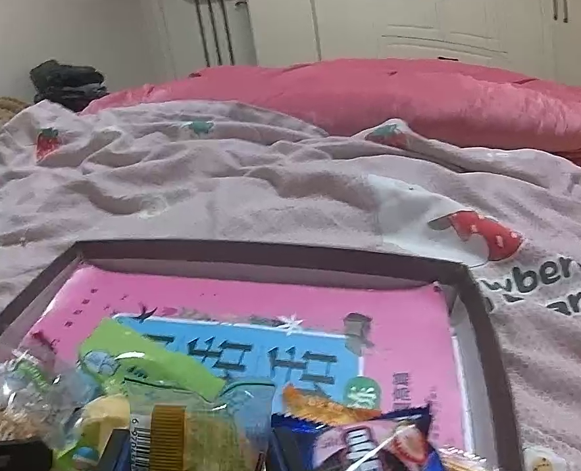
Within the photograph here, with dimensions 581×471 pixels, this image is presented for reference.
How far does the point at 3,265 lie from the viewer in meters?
0.310

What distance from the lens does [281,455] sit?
95 mm

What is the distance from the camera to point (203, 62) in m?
3.102

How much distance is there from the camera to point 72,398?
0.154 m

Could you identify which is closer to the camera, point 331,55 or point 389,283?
point 389,283

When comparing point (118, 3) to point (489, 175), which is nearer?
point (489, 175)

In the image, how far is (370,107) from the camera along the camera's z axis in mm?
617

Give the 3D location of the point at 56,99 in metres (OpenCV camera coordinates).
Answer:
(-1.125, -0.774, 1.759)

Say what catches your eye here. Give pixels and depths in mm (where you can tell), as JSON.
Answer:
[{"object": "clear-wrapped round cake", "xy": [191, 454]}, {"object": "blue cookie packet", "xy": [385, 467], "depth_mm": 107}]

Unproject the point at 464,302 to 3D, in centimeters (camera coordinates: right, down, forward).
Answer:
(11.7, 3.7, 24.9)

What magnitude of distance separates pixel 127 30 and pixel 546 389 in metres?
3.299

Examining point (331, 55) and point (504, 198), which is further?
point (331, 55)

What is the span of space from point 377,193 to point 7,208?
1.448 feet

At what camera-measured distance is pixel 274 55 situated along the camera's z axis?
2.435 m

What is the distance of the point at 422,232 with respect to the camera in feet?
1.100

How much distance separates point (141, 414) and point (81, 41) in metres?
2.789

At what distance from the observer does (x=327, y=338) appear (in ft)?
0.775

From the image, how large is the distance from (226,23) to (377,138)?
9.617ft
